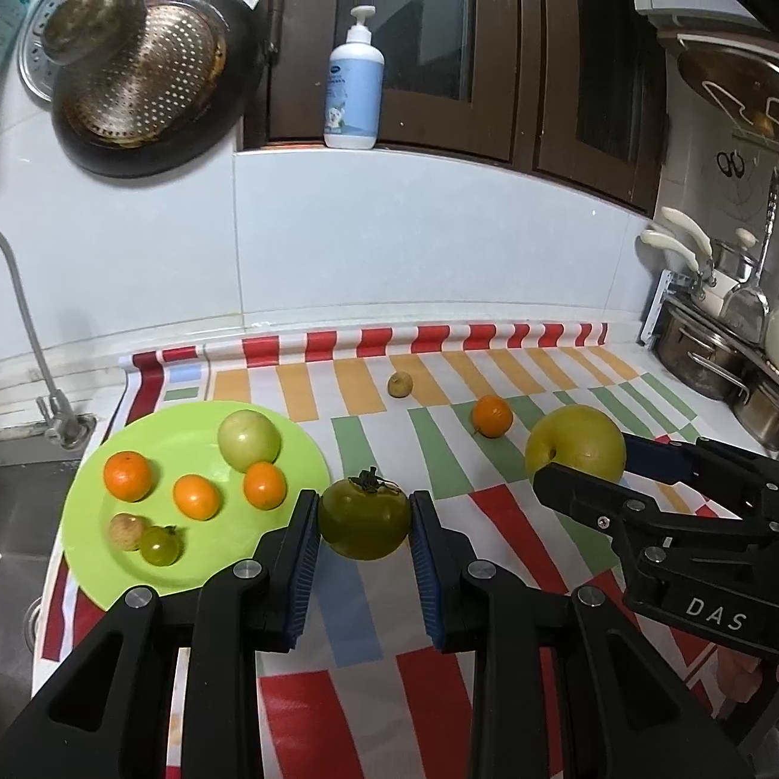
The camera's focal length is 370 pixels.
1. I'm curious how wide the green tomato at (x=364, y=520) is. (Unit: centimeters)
roughly 2.9 centimeters
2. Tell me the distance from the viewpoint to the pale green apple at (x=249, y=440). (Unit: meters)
roughly 0.264 meters
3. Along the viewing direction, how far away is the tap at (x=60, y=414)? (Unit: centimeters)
roughly 29.6 centimeters
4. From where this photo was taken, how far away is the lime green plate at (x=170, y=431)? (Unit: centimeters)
roughly 30.5 centimeters
